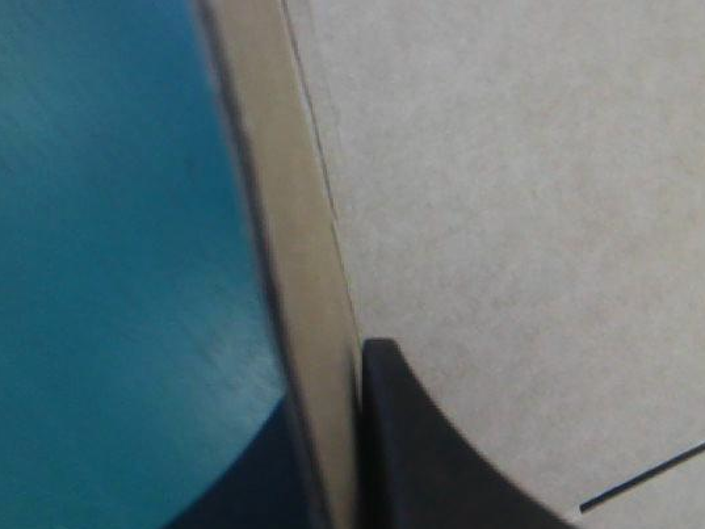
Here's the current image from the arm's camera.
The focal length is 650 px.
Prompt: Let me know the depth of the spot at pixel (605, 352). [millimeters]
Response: 252

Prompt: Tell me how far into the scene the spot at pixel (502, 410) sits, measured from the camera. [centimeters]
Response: 26.2

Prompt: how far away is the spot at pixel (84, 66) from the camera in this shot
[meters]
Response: 0.249

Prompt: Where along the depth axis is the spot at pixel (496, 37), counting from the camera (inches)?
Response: 9.1

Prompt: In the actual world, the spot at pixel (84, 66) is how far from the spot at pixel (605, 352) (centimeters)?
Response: 22.9

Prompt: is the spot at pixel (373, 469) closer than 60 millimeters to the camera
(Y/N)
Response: N

